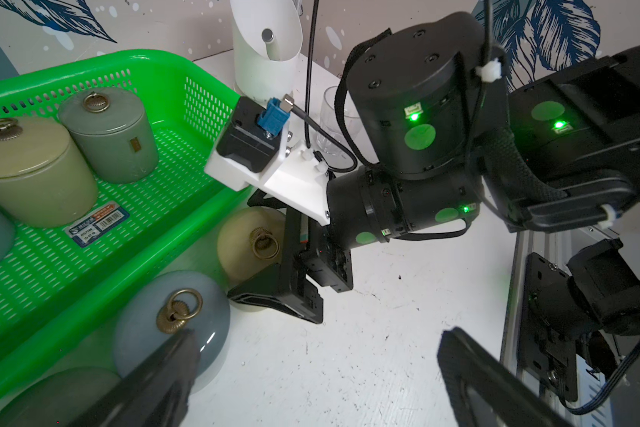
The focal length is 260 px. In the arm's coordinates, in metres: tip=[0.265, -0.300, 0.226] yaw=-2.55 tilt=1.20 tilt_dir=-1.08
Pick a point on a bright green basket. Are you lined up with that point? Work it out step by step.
Bright green basket: at (29, 308)
Going straight down, the gripper lands at: (267, 398)
Gap right in the picture ≈ -0.233 m
Gap up in the picture ≈ 0.059 m
Picture right, in the arm's axes = (cos(yaw), sin(yaw)) = (cos(-2.55), sin(-2.55)) = (-0.830, -0.558)
Picture up, in the arm's axes = (-sin(yaw), cos(yaw)) = (0.558, -0.830)
Move = gap right × picture right + gap up × picture up = -0.233 × (-0.830, -0.558) + 0.059 × (0.558, -0.830) = (0.226, 0.081) m
Target = tip + move = (0.265, -0.300) + (0.226, 0.081) = (0.491, -0.219) m
Length of the move = √(0.226² + 0.081²) = 0.240 m
Lined up (within 0.02 m)? 0.240 ≥ 0.02, so no
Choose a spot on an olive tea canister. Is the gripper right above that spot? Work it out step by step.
Olive tea canister: at (18, 156)
Going straight down, the gripper lands at: (267, 398)
Gap right in the picture ≈ -0.253 m
Gap up in the picture ≈ 0.152 m
Picture right, in the arm's axes = (cos(yaw), sin(yaw)) = (cos(-2.55), sin(-2.55)) = (-0.830, -0.558)
Picture up, in the arm's axes = (-sin(yaw), cos(yaw)) = (0.558, -0.830)
Move = gap right × picture right + gap up × picture up = -0.253 × (-0.830, -0.558) + 0.152 × (0.558, -0.830) = (0.295, 0.015) m
Target = tip + move = (0.265, -0.300) + (0.295, 0.015) = (0.560, -0.285) m
Length of the move = √(0.295² + 0.015²) = 0.295 m
Lined up (within 0.02 m)? 0.295 ≥ 0.02, so no
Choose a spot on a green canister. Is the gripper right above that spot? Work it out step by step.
Green canister: at (103, 116)
Going straight down, the gripper lands at: (267, 398)
Gap right in the picture ≈ -0.218 m
Gap up in the picture ≈ 0.221 m
Picture right, in the arm's axes = (cos(yaw), sin(yaw)) = (cos(-2.55), sin(-2.55)) = (-0.830, -0.558)
Picture up, in the arm's axes = (-sin(yaw), cos(yaw)) = (0.558, -0.830)
Move = gap right × picture right + gap up × picture up = -0.218 × (-0.830, -0.558) + 0.221 × (0.558, -0.830) = (0.304, -0.062) m
Target = tip + move = (0.265, -0.300) + (0.304, -0.062) = (0.569, -0.362) m
Length of the move = √(0.304² + (-0.062)²) = 0.310 m
Lined up (within 0.02 m)? 0.310 ≥ 0.02, so no
